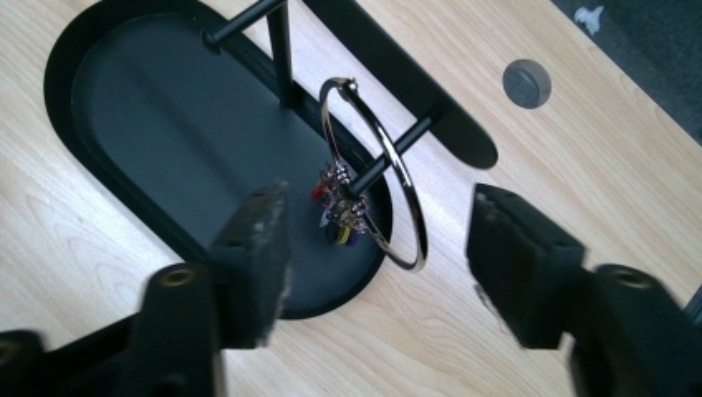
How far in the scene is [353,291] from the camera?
292 mm

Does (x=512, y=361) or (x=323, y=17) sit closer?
(x=323, y=17)

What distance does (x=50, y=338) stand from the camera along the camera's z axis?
0.267 metres

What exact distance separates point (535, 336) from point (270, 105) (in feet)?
0.903

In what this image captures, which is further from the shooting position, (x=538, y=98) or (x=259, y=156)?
(x=538, y=98)

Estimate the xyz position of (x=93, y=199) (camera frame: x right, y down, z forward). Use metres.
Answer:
(-0.203, 0.001, 0.282)

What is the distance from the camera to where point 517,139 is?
1.091 ft

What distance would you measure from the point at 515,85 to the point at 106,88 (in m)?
0.359

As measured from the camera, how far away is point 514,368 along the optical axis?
308 mm

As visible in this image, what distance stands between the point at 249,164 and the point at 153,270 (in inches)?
4.40

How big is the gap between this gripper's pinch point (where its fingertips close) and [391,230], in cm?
18.4

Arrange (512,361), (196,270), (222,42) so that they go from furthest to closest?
(512,361), (222,42), (196,270)

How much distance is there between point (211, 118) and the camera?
298 millimetres

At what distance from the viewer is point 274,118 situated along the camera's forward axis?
0.304 m

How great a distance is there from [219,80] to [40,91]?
140mm

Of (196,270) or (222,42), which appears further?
(222,42)

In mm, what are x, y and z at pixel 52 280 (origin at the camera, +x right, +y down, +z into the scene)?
(-227, 63, 272)

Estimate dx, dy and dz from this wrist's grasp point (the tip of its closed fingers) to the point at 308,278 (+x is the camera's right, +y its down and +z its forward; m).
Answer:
(-0.043, 0.059, 0.180)

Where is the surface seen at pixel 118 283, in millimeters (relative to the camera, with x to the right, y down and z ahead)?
(-180, 66, 277)

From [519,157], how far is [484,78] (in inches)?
3.19

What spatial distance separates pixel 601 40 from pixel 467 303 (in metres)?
1.207

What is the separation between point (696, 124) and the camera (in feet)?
3.668

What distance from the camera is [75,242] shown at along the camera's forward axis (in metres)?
0.277

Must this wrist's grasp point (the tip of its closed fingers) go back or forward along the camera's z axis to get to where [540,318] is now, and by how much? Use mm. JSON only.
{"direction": "back", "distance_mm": 39}

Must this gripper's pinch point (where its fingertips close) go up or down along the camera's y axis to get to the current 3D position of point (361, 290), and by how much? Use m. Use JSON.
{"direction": "down", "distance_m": 0.070}

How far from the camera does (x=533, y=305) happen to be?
0.238ft

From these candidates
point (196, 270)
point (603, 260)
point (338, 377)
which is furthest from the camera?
point (603, 260)
